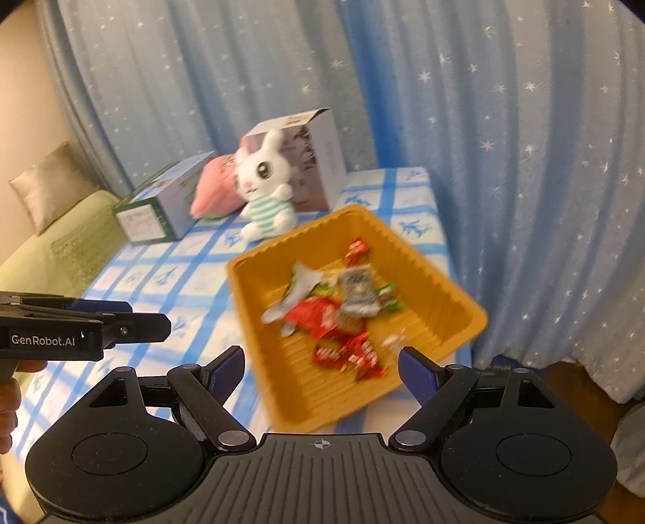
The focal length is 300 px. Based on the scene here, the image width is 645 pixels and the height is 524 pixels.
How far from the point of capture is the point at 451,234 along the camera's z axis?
0.729 m

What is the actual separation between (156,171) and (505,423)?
1465 millimetres

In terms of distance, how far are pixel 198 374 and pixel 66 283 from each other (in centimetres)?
156.7

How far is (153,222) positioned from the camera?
0.637 m

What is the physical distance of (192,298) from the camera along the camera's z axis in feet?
1.601

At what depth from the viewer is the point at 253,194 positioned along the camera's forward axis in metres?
0.508

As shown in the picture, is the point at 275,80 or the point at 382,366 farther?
the point at 275,80

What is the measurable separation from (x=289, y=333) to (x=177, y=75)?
0.896 metres

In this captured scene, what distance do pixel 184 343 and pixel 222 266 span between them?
0.555 feet

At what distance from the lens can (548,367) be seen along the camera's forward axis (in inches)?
35.44

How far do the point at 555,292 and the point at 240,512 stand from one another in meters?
0.945

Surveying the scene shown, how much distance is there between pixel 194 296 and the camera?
48.9 cm

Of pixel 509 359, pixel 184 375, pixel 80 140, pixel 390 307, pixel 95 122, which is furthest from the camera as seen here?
pixel 80 140

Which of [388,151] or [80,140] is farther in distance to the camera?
[80,140]

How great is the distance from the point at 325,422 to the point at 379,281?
0.224 metres

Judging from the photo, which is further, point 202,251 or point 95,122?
point 95,122

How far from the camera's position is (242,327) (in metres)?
0.321

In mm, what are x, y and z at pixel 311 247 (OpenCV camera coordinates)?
(-15, -45, 437)

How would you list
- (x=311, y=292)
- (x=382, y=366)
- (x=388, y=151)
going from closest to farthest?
1. (x=382, y=366)
2. (x=311, y=292)
3. (x=388, y=151)

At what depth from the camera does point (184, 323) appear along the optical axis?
0.448m

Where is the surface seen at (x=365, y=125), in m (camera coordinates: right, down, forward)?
(0.103, -0.360, 0.638)

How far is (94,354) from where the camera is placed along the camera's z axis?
12.3cm

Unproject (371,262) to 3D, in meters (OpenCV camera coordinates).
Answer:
(0.071, -0.024, 0.428)
